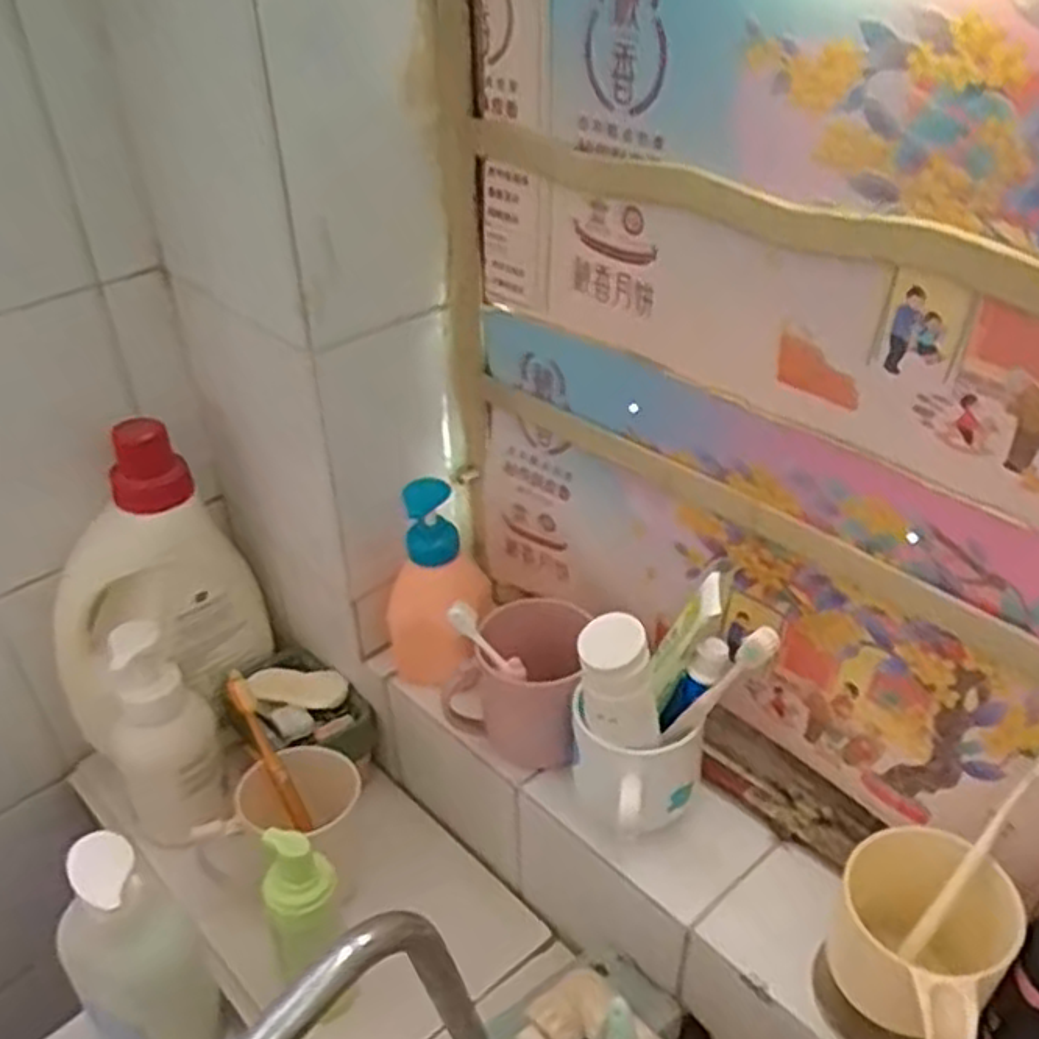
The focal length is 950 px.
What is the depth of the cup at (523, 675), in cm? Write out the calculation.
Endpoints: (531, 597), (530, 772)
Physical size ≈ 12.1 cm
Size in pixels = sqrt((531 - 530)^2 + (772 - 597)^2) = 175 px
Distance from the camera = focal length * physical size / size in pixels = 950 * 12.1 / 175 = 65.7 cm
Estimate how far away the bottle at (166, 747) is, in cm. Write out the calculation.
Endpoints: (112, 631), (204, 827)
Physical size ≈ 16.5 cm
Size in pixels = sqrt((204 - 112)^2 + (827 - 631)^2) = 217 px
Distance from the camera = focal length * physical size / size in pixels = 950 * 16.5 / 217 = 72.2 cm
